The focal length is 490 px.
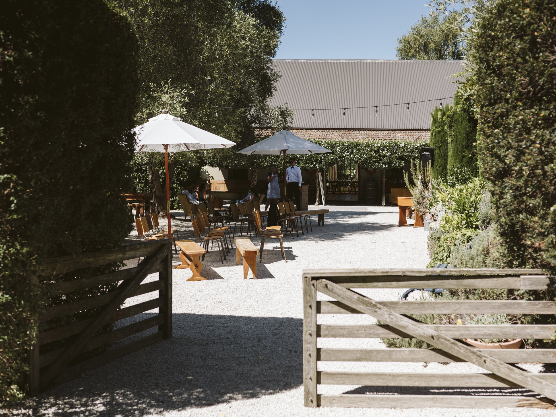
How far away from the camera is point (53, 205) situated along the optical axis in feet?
11.7

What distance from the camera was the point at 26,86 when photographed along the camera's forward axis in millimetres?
3339

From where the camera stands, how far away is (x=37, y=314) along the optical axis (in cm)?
356

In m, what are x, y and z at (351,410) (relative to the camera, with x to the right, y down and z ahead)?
(0.55, 1.50, 3.68)

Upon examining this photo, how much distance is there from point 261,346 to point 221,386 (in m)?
0.98

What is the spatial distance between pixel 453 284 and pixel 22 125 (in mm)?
3129

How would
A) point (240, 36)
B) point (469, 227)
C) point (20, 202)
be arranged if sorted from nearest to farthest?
point (20, 202), point (469, 227), point (240, 36)

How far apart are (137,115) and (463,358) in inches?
377

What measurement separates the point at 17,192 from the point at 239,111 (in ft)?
36.2

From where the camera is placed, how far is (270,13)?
21.5m

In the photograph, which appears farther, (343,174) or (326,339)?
(343,174)

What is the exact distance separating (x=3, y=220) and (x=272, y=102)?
2721 centimetres

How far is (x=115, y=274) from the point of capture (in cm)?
472

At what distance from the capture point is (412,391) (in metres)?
3.99

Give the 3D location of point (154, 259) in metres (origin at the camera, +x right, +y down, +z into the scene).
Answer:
(-1.25, 0.52, 5.07)

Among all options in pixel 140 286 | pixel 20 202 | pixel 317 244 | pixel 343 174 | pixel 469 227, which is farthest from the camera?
pixel 343 174

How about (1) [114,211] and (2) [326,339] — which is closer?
(1) [114,211]

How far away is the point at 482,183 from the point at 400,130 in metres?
18.5

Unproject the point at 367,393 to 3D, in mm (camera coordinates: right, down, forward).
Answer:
(717, 1484, 3961)

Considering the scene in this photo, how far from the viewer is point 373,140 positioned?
24274 mm

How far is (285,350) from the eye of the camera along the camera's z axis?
4.99 metres

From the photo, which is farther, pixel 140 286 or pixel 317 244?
pixel 317 244

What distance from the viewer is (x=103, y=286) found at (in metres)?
4.78
